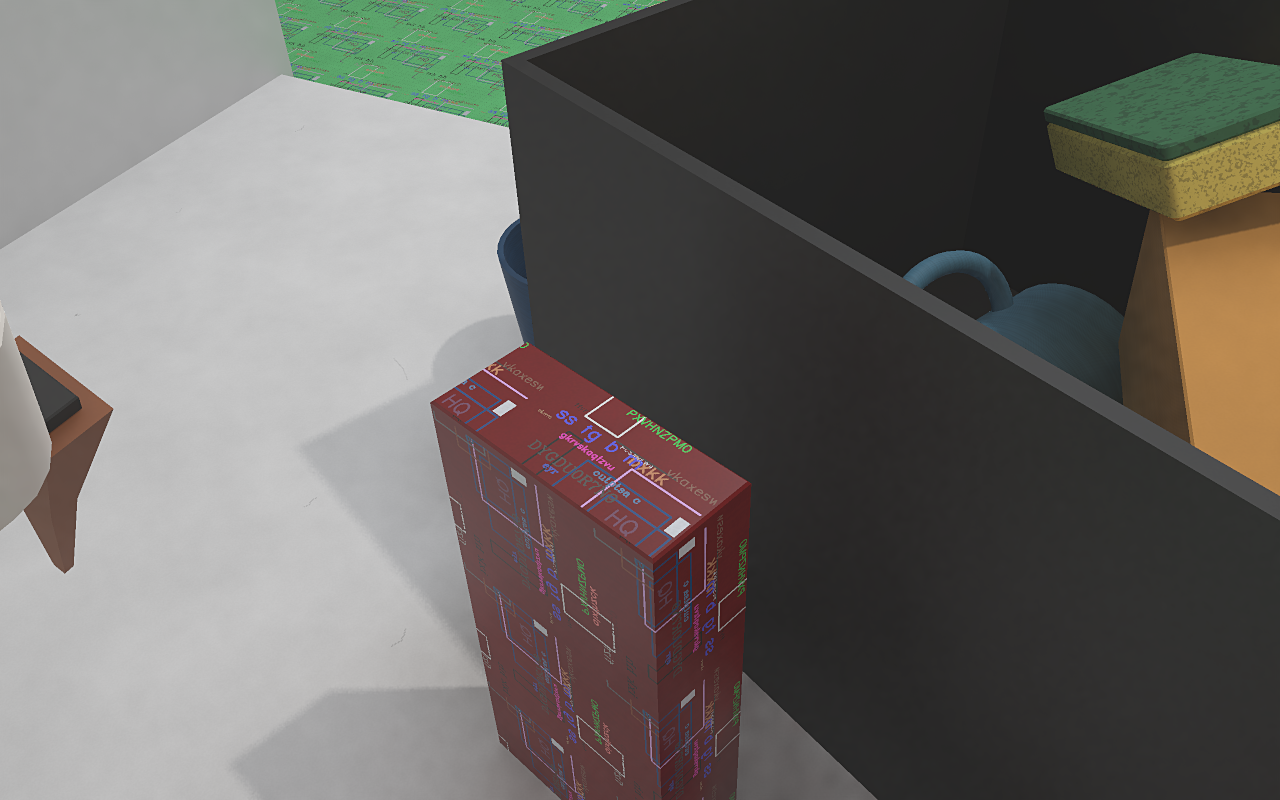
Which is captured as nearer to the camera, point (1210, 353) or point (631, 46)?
point (1210, 353)

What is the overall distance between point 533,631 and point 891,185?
1.106ft

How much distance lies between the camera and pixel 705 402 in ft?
1.308

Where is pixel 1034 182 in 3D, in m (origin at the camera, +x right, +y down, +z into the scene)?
(0.211, -0.116, 0.611)

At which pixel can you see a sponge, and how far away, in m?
(1175,134), 0.399 m

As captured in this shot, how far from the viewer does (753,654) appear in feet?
1.498

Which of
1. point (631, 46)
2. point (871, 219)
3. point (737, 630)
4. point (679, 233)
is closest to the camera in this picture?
point (737, 630)

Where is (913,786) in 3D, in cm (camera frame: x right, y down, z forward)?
(9.6, 13.6, 40.1)

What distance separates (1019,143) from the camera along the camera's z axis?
0.608m

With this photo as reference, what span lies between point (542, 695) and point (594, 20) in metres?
2.289

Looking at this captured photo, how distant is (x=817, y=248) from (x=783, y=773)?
222 millimetres

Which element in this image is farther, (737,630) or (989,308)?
(989,308)

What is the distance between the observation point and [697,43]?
1.490 ft

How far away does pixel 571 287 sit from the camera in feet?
1.448

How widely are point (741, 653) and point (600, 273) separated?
0.148 m

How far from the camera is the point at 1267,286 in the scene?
39.1cm

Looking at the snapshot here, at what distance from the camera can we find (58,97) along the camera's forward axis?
0.732 m

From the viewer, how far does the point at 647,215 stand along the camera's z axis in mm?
375
